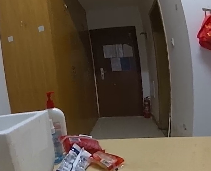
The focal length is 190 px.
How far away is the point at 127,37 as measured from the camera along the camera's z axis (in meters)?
4.240

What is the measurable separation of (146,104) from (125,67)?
36.93 inches

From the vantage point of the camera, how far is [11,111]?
1871mm

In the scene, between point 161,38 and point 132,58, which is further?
point 132,58

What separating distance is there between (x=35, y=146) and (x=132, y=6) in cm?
440.9

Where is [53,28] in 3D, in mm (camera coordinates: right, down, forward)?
(-500, -619, 1876)

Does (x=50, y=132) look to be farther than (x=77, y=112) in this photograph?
No

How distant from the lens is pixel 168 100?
3.041 metres

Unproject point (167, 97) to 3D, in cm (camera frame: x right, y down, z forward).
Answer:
(103.9, 14.7, 304.6)

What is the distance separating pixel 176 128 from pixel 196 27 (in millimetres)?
1212

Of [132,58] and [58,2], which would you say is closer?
[58,2]

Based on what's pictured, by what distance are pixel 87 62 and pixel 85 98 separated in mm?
861

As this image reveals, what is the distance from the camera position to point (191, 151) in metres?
0.517

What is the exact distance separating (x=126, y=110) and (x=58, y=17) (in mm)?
2809

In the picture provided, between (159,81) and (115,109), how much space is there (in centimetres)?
154.1

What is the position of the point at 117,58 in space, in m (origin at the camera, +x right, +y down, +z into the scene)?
(0.284, -0.623, 4.288)

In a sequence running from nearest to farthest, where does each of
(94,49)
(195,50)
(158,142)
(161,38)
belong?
(158,142), (195,50), (161,38), (94,49)

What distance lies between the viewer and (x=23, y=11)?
1796 millimetres

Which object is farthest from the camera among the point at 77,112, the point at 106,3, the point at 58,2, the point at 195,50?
the point at 106,3

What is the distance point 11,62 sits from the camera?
1.837 m

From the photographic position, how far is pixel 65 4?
249.9 cm

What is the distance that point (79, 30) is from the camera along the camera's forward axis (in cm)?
324.3

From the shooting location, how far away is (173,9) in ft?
6.056
